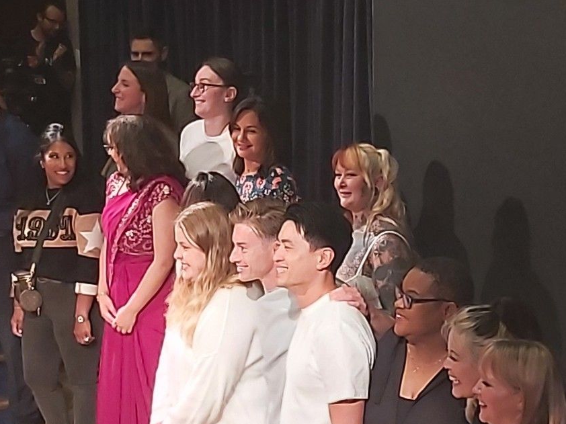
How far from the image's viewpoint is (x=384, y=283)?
515 cm

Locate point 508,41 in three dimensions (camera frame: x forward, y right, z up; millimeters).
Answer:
(5708, 840, 632)

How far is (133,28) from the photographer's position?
8.85 meters

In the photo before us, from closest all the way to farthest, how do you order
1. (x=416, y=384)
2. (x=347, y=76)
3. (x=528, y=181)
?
1. (x=416, y=384)
2. (x=528, y=181)
3. (x=347, y=76)

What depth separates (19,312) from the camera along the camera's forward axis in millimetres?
6996

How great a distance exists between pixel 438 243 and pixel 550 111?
2.89 feet

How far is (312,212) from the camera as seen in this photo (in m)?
4.27

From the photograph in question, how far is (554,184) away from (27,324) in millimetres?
2528

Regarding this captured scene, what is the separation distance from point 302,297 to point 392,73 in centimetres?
231

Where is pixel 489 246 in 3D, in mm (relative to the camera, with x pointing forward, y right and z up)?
(5894, 797, -132)

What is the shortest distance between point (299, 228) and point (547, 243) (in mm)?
1628

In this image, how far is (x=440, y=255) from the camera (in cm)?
588

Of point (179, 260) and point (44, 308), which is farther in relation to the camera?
point (44, 308)

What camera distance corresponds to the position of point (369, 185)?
18.3 feet

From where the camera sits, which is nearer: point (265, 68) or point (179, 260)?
point (179, 260)

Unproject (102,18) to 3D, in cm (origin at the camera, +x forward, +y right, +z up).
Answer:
(919, -106, 114)

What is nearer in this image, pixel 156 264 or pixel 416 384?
pixel 416 384

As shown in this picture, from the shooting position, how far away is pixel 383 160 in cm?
558

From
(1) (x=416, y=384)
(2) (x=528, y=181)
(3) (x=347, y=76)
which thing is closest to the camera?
(1) (x=416, y=384)

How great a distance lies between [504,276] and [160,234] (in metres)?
1.36

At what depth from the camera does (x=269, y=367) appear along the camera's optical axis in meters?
4.77

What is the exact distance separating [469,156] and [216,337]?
1.69m

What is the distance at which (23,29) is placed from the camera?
1031 cm
